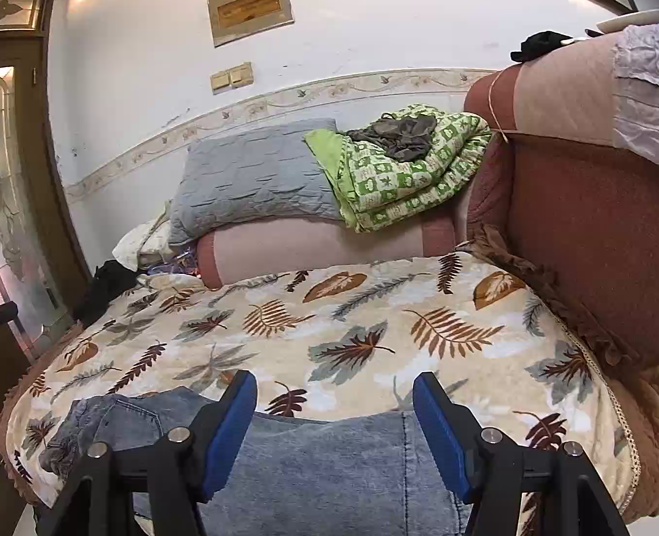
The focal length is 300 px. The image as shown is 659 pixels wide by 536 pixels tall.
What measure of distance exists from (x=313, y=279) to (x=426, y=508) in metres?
0.638

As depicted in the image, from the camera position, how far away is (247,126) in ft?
3.331

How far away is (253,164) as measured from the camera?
0.872 m

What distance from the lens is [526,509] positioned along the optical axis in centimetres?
17.9

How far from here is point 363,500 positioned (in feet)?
0.788

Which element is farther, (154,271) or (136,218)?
(136,218)

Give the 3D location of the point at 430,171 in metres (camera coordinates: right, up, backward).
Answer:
(0.249, 0.244, -0.696)

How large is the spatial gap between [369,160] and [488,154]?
334mm

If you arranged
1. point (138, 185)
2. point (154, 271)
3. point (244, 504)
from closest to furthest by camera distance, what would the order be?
point (244, 504), point (154, 271), point (138, 185)

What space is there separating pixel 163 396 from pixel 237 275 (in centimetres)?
52.2

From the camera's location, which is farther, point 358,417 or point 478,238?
point 478,238

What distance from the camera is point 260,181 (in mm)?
833

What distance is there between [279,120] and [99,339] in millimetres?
936

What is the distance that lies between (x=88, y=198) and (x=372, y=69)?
147.0 centimetres

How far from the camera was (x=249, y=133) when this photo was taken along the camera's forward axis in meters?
0.955

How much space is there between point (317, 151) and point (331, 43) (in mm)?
492

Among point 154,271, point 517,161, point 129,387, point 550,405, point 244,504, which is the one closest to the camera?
point 244,504

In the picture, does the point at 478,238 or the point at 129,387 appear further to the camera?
the point at 478,238

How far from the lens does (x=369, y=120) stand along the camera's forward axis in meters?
0.974

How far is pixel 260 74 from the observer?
0.935 m

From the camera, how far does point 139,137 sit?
104.7cm

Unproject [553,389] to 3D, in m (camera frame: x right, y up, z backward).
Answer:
(0.311, -0.158, -0.303)

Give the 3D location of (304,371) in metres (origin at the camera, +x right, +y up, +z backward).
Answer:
(-0.042, -0.171, -0.474)
